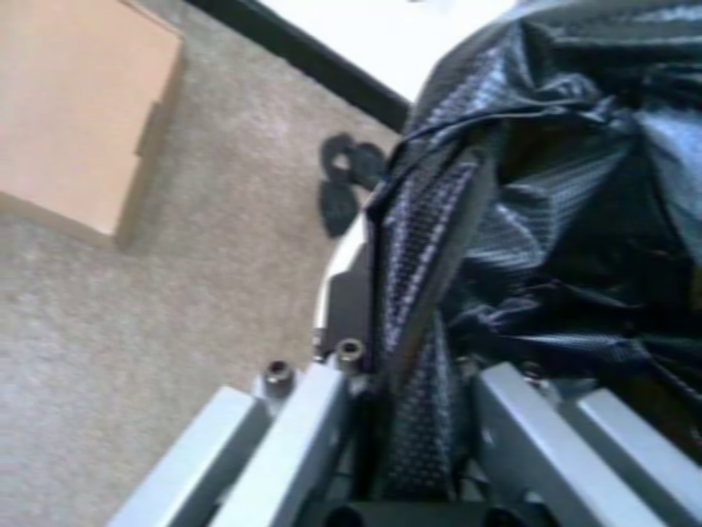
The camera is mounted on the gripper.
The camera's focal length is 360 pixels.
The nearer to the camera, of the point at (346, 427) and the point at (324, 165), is the point at (346, 427).
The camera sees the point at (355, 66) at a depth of 49 cm.
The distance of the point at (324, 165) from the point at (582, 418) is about 47 cm.
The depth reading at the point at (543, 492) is 6 cm.
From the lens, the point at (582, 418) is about 7 cm away.
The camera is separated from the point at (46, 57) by 34 cm.
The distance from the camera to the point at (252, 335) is 43 cm.
